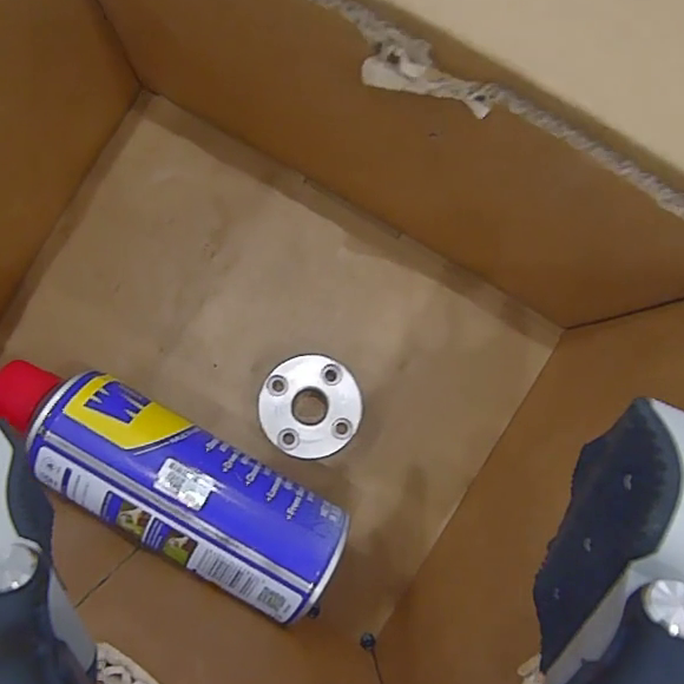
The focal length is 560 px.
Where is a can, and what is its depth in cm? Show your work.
Location: (175, 487)
Opposite edges: (129, 536), (193, 424)
Size in pixels = sqrt((193 - 129)^2 + (536 - 424)^2) = 129 px
True size ≈ 6.1 cm
Distance from the camera = focal length * true size / size in pixels = 560 * 6.1 / 129 = 26.5 cm
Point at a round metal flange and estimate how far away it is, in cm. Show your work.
Location: (311, 396)
Opposite edges: (310, 354), (310, 459)
Size in pixels = 459 - 354 = 105 px
True size ≈ 5.7 cm
Distance from the camera = focal length * true size / size in pixels = 560 * 5.7 / 105 = 30.4 cm
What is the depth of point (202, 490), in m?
0.266
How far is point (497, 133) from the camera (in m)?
0.194
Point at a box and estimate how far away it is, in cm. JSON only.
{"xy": [515, 106], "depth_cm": 17.7}
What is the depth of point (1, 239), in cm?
28.9
